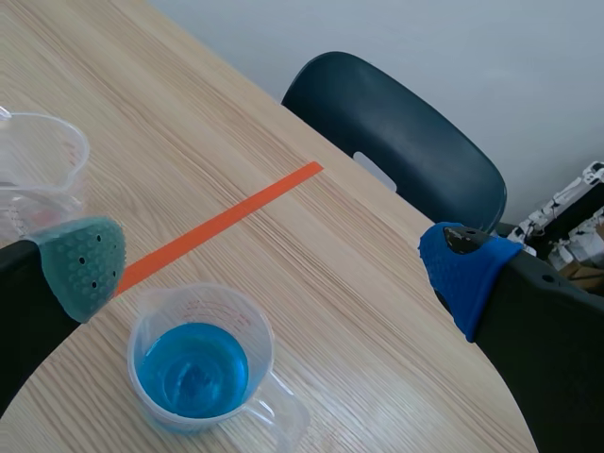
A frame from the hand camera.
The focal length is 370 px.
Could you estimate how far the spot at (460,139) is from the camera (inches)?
23.5 inches
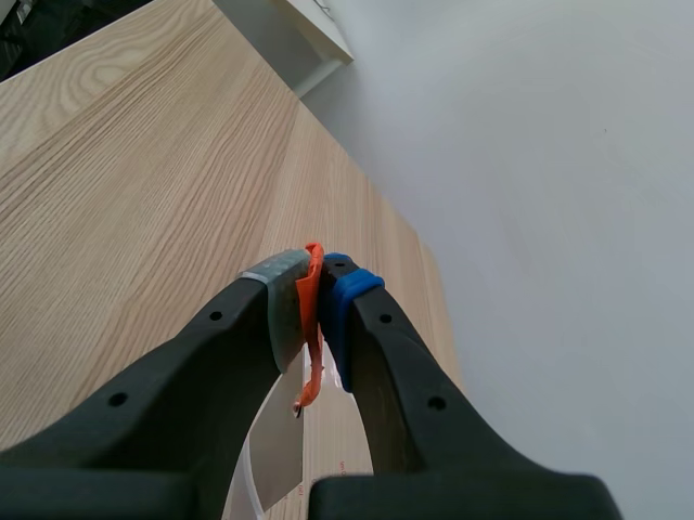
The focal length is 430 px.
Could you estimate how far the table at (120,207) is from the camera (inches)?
10.9 inches
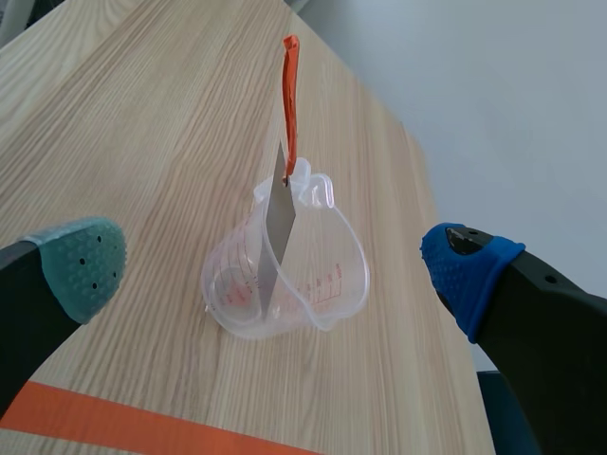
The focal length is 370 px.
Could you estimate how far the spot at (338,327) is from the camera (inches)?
13.6 inches
